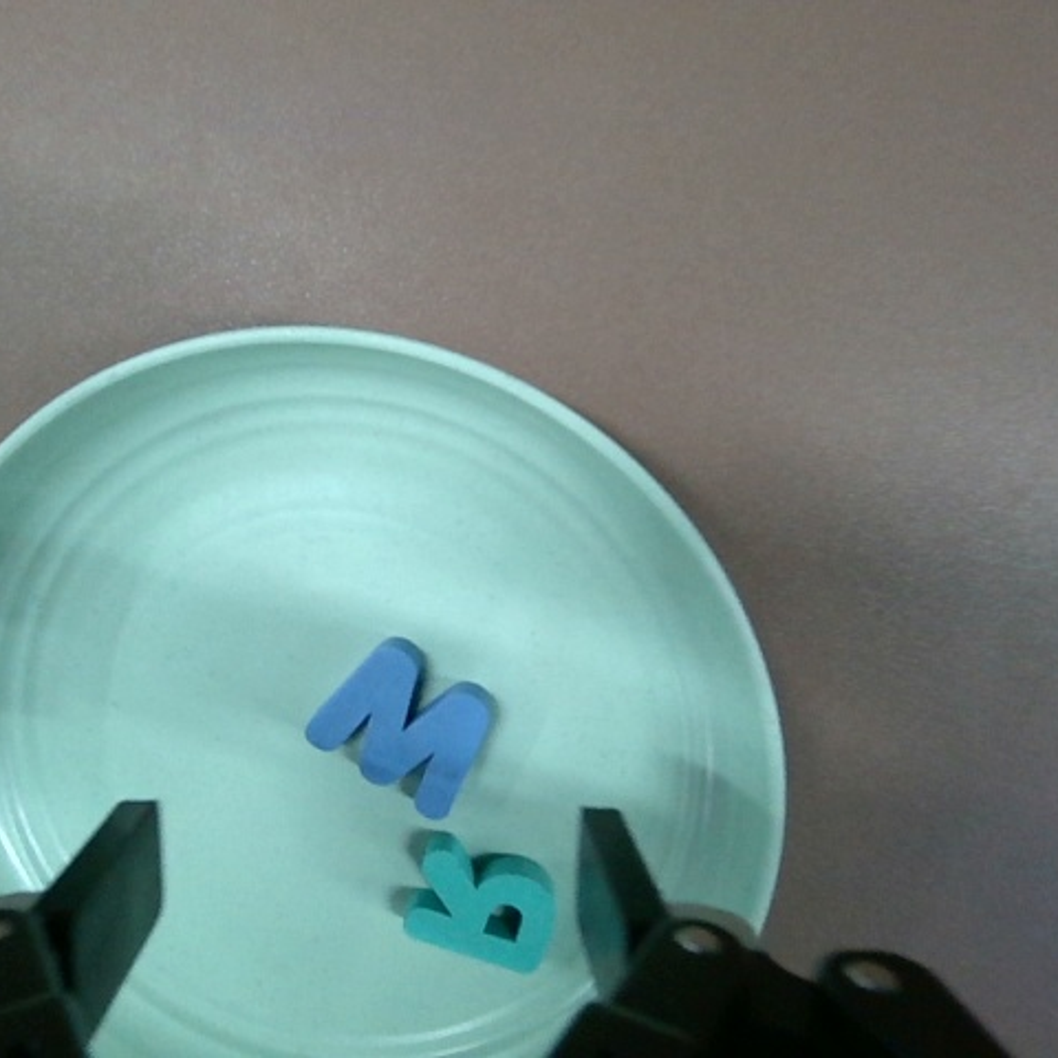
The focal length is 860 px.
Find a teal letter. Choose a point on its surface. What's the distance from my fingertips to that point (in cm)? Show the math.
Where the fingertips would meet: pixel (369, 861), depth ~ 16.4 cm
Teal letter: pixel (479, 904), depth ~ 20.3 cm
Ahead = object depth - fingertip depth = 20.3 - 16.4 = 3.9 cm
Right of the fingertips ~ 2.4 cm
Down from the fingertips ~ 2.5 cm
Total distance = sqrt(ahead**2 + right**2 + down**2) = sqrt(3.9**2 + 2.4**2 + 2.5**2) = 5.2 cm
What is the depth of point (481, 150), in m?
0.19
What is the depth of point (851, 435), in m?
0.19
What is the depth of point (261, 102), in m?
0.19
